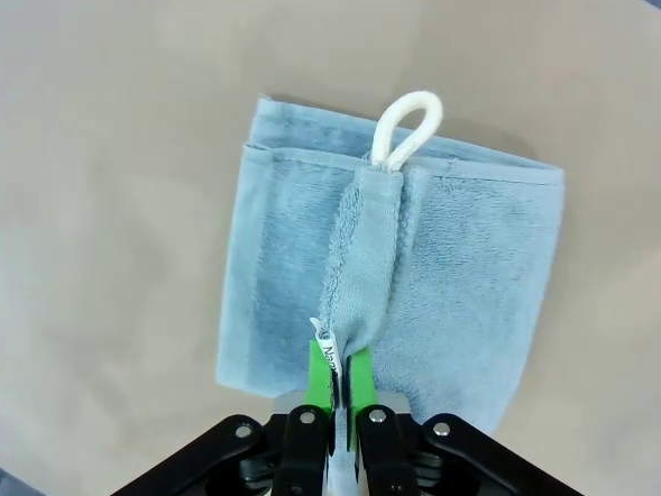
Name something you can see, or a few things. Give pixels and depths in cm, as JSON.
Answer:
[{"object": "towel", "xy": [442, 278], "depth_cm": 20.5}]

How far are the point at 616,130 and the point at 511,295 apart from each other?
4.99 inches

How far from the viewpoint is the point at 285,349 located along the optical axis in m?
0.23

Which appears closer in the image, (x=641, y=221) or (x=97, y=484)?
(x=641, y=221)

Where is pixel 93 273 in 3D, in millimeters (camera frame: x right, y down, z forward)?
(-172, 18, 261)

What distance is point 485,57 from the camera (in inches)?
7.90

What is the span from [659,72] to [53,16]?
0.42 metres

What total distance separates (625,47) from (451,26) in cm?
12.0

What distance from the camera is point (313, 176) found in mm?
208

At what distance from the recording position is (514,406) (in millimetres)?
259

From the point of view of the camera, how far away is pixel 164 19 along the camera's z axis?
0.21 m

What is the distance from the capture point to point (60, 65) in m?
0.22

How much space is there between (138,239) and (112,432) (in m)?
0.20

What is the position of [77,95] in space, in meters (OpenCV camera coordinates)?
(-0.172, -0.104, 0.226)

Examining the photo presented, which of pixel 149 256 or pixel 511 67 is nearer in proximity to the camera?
pixel 511 67

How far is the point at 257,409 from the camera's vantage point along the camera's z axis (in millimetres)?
278

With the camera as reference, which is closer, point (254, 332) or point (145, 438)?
point (254, 332)

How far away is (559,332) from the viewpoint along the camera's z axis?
0.24 meters
